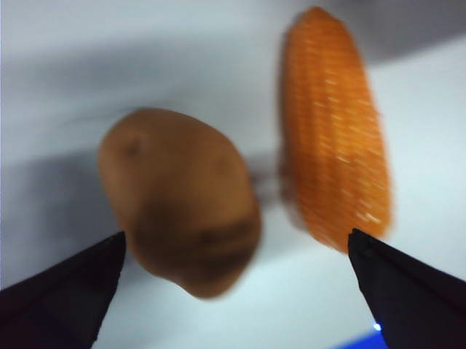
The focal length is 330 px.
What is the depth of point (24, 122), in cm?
18.9
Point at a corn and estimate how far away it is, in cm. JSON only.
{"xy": [336, 145], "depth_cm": 17.9}
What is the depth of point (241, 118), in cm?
22.0
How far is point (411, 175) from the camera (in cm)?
24.5
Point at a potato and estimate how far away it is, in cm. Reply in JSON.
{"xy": [183, 200], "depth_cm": 14.7}
